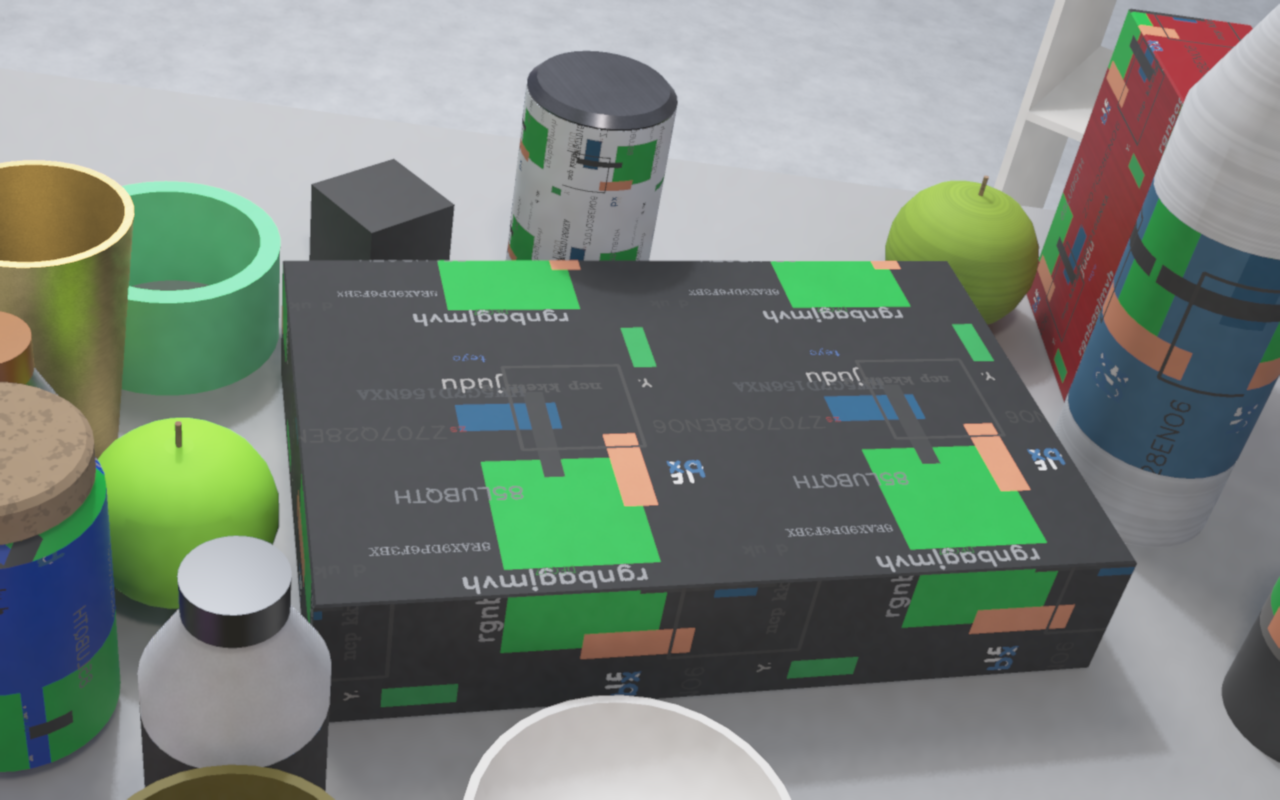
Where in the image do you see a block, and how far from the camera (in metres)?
[379,217], 0.728 metres

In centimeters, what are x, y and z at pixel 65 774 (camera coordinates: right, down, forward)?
(-18.7, 12.2, 52.9)

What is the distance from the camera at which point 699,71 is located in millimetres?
2355

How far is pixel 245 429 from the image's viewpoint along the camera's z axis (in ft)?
2.212

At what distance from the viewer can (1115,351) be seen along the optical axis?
666 millimetres

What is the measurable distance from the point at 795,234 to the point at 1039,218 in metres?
0.152

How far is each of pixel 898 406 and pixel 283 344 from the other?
25.6cm

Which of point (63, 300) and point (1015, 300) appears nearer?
point (63, 300)

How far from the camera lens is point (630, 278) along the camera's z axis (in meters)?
0.698

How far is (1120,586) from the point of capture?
60.9cm

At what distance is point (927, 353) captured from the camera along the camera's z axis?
687 millimetres

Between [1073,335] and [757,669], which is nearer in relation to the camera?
[757,669]

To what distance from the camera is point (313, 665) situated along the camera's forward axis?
459mm

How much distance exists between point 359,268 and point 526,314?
0.240ft

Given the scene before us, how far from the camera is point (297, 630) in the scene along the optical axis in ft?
1.494

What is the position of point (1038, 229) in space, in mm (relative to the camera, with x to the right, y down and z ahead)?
(222, -95, 902)

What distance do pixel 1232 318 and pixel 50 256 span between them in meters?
0.458

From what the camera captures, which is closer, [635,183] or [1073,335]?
[635,183]
